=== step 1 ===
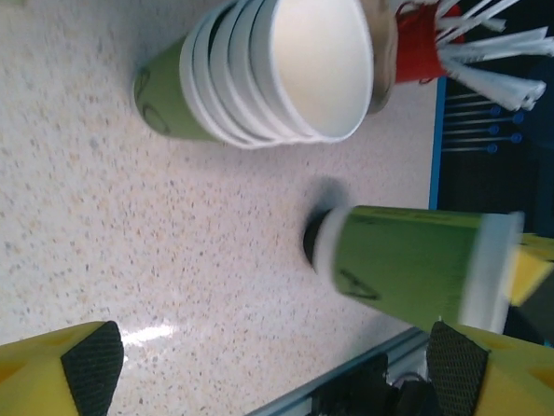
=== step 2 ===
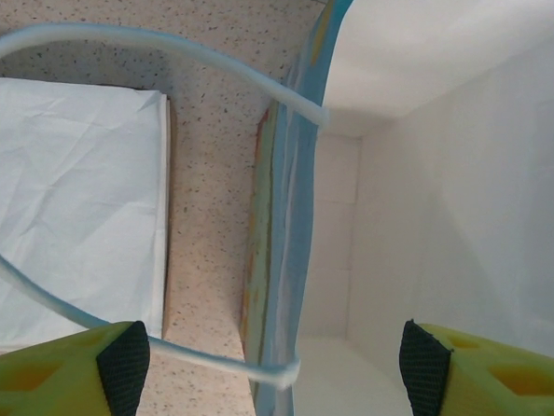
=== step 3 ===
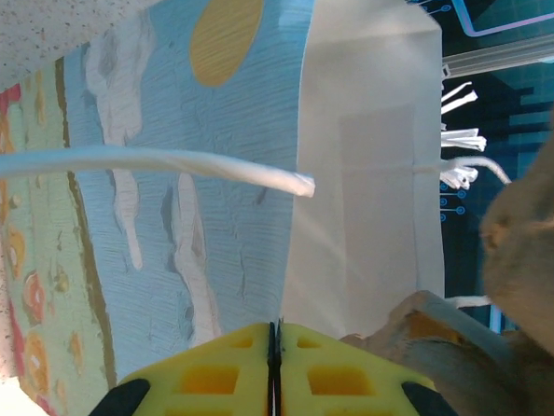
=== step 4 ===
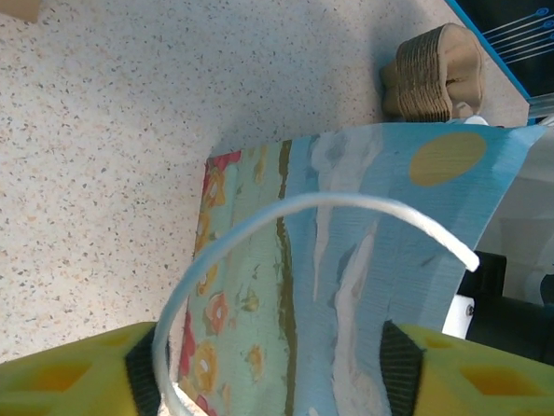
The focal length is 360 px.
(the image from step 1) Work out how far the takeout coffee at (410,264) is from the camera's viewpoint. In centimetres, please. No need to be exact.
Around 22 cm.
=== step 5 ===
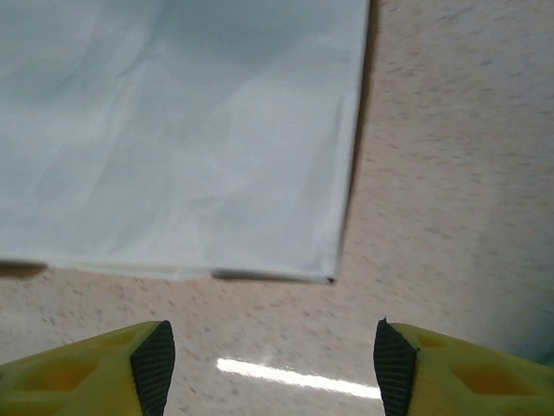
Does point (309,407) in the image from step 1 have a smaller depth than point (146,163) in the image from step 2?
No.
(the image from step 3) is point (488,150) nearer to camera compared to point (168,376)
No.
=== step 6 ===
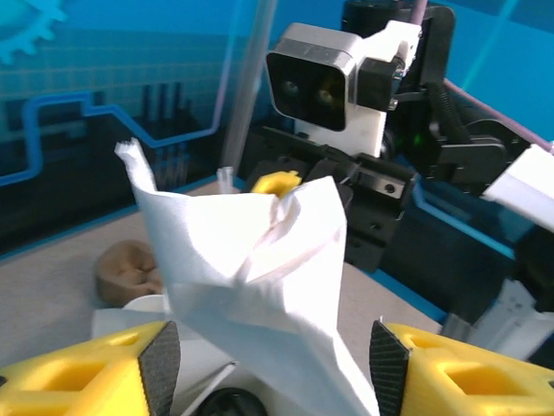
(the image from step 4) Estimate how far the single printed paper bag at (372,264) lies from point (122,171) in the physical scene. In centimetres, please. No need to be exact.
Around 23 cm.
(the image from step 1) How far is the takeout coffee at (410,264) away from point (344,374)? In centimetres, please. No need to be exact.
Around 39 cm.
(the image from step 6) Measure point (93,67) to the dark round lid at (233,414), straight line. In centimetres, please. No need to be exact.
Around 61 cm.
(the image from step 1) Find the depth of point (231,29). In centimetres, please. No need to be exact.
Around 18 cm.
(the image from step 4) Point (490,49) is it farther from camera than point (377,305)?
Yes.
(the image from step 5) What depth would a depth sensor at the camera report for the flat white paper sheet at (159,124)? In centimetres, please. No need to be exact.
Around 16 cm.
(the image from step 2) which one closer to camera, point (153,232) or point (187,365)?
Point (153,232).
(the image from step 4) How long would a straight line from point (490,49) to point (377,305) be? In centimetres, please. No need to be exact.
Around 78 cm.
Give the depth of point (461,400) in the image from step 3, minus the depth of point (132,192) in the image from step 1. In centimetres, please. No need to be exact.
-18 cm.
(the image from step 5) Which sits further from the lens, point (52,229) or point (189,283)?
Point (189,283).
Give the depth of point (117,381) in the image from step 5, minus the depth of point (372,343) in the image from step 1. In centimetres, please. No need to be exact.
-54 cm.
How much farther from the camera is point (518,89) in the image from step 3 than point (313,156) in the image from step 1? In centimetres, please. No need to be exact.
33 cm.
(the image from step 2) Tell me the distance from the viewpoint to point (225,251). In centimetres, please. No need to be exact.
Around 36 cm.
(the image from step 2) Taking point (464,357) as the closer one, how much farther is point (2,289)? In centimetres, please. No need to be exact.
Around 20 cm.
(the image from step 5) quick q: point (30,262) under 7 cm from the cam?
No.
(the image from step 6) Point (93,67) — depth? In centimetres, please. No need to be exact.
Around 64 cm.
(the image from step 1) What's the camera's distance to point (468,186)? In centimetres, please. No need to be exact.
Around 75 cm.
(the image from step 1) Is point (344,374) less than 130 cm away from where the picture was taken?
Yes.
